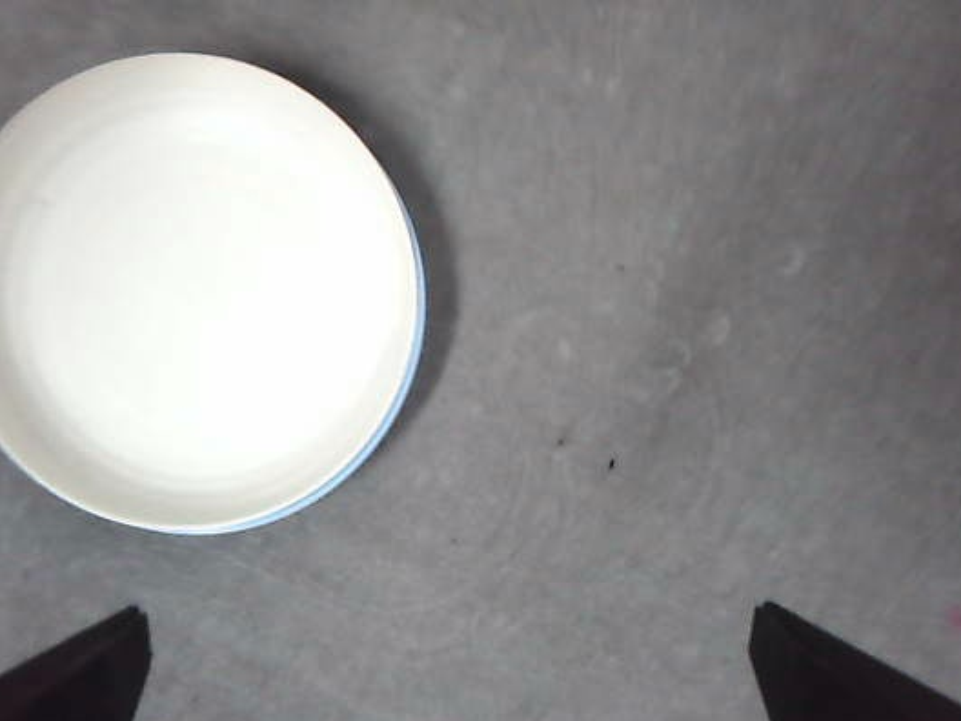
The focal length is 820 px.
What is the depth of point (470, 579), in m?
0.37
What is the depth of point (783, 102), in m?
0.36
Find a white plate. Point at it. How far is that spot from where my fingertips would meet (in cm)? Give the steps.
Where the fingertips would meet: pixel (456, 631), depth ~ 12.3 cm
White plate: pixel (175, 286), depth ~ 37.2 cm
Forward = object depth - fingertip depth = 37.2 - 12.3 = 24.9 cm
Right of the fingertips ~ -12.5 cm
Down from the fingertips ~ -9.7 cm
Straight-line distance = sqrt(forward**2 + right**2 + down**2) = sqrt(24.9**2 + (-12.5)**2 + (-9.7)**2) = 29.5 cm
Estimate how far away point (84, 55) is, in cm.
39.4
